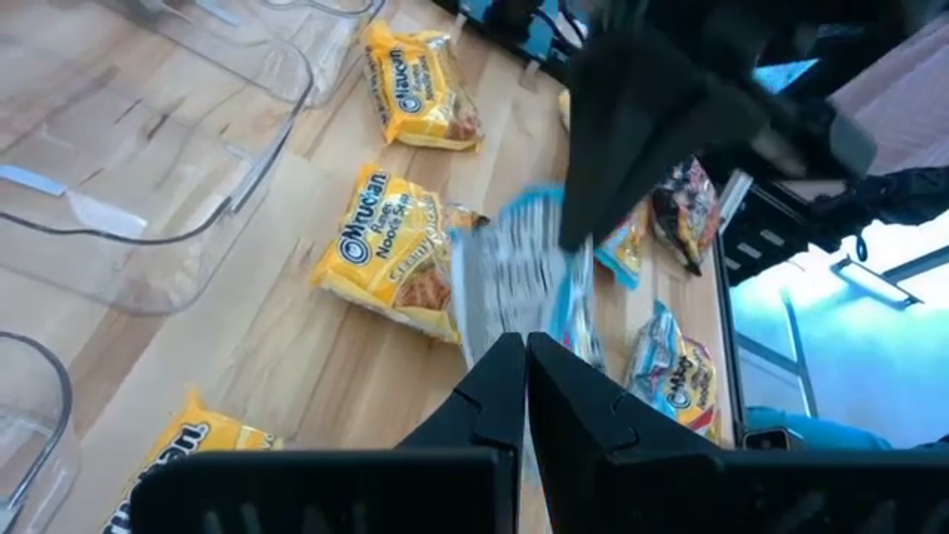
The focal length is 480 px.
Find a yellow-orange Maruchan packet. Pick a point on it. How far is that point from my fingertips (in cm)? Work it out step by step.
Where the fingertips would meet: at (523, 356), depth ≈ 11.0 cm
Yellow-orange Maruchan packet: at (423, 103), depth ≈ 43.9 cm
Forward = object depth - fingertip depth = 43.9 - 11.0 = 32.9 cm
Right of the fingertips ≈ -6.1 cm
Down from the fingertips ≈ -17.4 cm
Distance = sqrt(forward^2 + right^2 + down^2) = sqrt(32.9^2 + (-6.1)^2 + (-17.4)^2) = 37.7 cm
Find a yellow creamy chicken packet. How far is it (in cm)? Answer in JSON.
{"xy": [383, 266], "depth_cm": 33.3}
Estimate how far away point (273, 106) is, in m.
0.41
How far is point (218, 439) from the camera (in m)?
0.24
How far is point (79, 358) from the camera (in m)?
0.26
